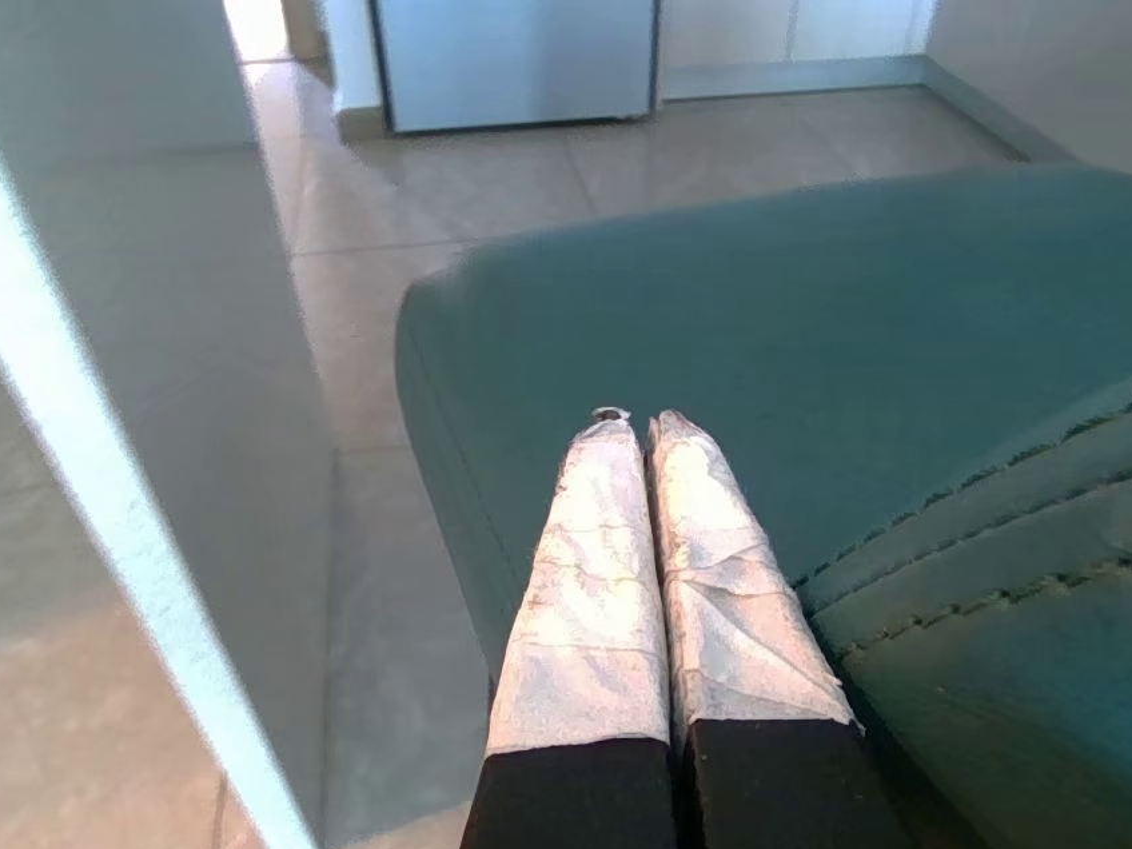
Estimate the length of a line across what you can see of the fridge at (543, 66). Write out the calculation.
Actual size: about 63.5 cm
Edge pixels: (382, 66), (654, 66)
Apparent size = 654 - 382 = 272 px
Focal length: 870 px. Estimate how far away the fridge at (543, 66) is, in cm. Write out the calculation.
Distance = focal length * actual size / apparent size = 870 * 63.5 / 272 = 203.1 cm
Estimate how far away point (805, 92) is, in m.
2.265
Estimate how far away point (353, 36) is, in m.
1.928
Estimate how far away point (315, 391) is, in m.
1.137
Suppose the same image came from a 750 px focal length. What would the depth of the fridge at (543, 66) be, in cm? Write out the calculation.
Distance = focal length * actual size / apparent size = 750 * 63.5 / 272 = 175.1 cm
